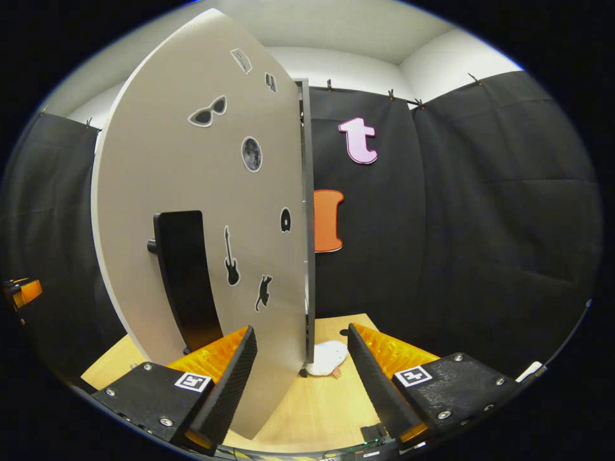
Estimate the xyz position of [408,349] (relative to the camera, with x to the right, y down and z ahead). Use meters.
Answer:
(0.062, 0.080, 0.092)

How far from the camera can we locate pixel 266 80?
252 mm

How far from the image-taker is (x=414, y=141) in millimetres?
908

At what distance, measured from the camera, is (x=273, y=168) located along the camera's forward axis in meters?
0.296

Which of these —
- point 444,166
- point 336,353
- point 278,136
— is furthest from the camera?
point 444,166

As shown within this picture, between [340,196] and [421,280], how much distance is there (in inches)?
26.45

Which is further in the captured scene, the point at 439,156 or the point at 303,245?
the point at 439,156

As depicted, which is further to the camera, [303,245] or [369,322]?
[369,322]

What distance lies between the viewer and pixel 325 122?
0.848 m

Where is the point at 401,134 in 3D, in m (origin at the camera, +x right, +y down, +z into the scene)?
(0.507, -0.583, 0.903)

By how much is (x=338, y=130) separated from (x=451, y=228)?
74.7cm

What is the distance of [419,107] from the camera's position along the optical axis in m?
0.854

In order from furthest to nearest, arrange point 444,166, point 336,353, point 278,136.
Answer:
point 444,166, point 336,353, point 278,136

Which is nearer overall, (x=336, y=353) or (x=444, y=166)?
(x=336, y=353)

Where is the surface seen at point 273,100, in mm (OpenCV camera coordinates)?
(-54, -252, 279)

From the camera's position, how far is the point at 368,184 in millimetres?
916

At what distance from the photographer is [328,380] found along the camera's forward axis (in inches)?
19.80

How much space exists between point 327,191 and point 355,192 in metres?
0.137

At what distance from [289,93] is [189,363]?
484 mm

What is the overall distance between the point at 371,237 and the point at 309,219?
60.6 centimetres

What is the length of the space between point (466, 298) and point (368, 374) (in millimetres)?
947

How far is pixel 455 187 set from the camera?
0.756 m

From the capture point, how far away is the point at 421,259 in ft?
3.121
